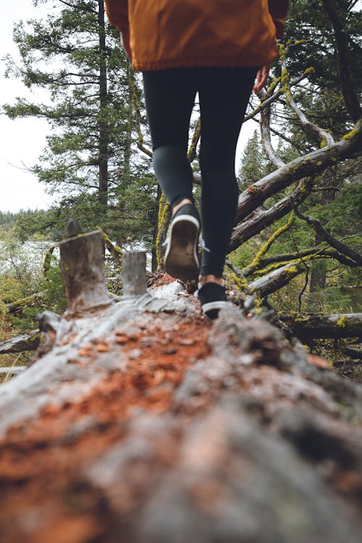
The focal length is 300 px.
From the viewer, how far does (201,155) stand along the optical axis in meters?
1.54

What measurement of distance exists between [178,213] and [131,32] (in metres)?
0.89

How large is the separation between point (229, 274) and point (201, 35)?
1.90 m

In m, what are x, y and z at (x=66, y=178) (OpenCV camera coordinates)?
(-4.29, -3.50, 11.45)

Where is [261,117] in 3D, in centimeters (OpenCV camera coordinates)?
(117, -222, 440)

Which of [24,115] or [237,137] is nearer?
[237,137]

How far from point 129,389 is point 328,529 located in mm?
493

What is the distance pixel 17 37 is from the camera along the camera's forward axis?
36.0ft

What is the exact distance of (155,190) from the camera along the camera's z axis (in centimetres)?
1161

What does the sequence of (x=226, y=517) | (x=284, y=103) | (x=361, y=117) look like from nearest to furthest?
(x=226, y=517) → (x=361, y=117) → (x=284, y=103)

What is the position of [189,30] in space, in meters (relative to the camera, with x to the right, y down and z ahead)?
(0.04, -1.02, 1.28)

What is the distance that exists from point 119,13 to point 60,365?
1.87 m

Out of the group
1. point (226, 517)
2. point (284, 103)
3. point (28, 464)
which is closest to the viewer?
point (226, 517)

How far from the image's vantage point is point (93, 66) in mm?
10883

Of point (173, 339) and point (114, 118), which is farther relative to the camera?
point (114, 118)

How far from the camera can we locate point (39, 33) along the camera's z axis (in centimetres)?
1107

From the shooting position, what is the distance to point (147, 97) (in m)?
1.50

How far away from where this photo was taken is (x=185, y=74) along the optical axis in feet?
4.56

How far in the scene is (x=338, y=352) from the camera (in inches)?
124

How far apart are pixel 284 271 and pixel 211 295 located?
199cm

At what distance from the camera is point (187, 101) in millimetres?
1460

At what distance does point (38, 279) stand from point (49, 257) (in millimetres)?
3487

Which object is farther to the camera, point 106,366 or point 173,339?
point 173,339
